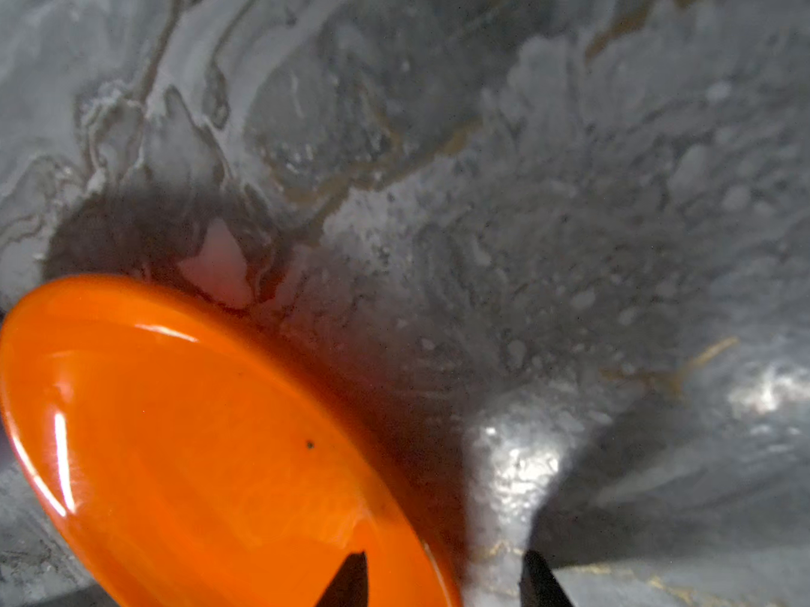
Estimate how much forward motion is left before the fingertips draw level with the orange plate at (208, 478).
3.4 centimeters
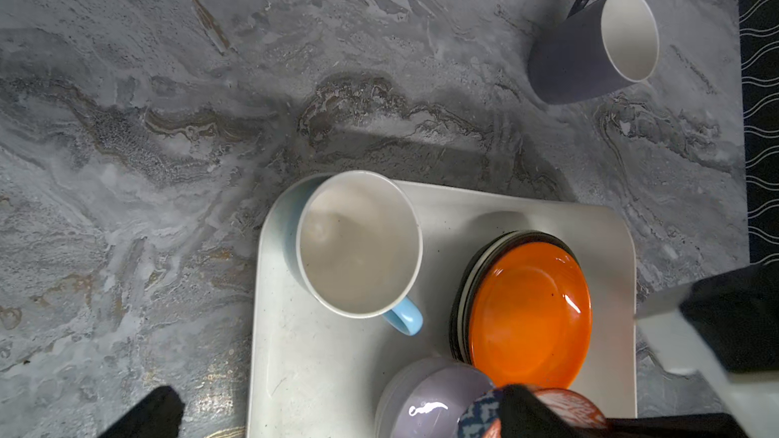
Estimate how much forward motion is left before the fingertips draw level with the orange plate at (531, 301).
20.2 centimeters
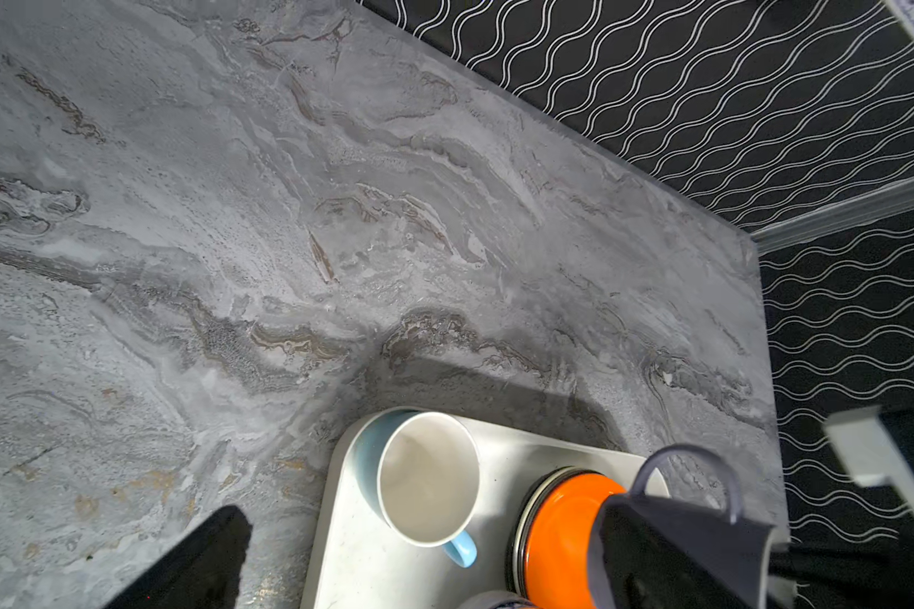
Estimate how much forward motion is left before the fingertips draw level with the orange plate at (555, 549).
17.5 centimeters
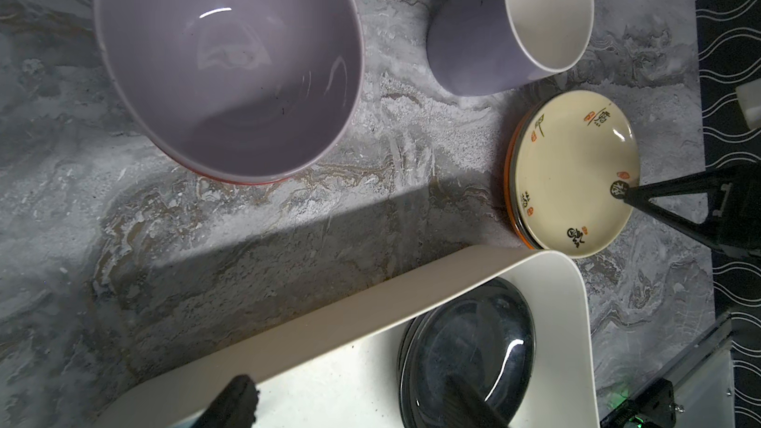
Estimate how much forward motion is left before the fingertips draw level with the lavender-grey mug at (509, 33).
16.0 centimeters
